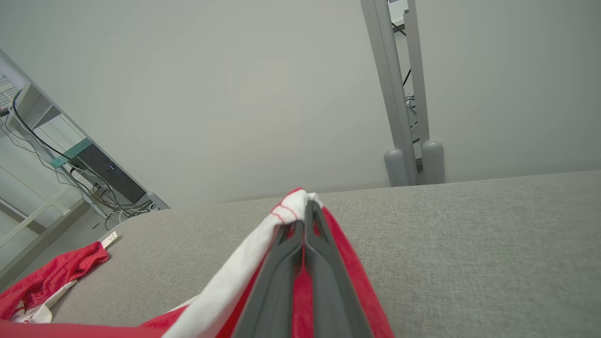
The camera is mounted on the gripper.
At what distance from the camera does the spot at pixel [405, 73] appear (inches)?
Approx. 15.1 inches
Length of the straight line joining the spot at pixel [405, 73] and the spot at pixel [499, 146] (inches)?
Approx. 8.7 inches
So is the spot at pixel [90, 172] further from the camera than 80 inches, would you say? (yes/no)
No
The spot at pixel [143, 180] and the spot at pixel [553, 68]: which is further from the camera?
The spot at pixel [143, 180]
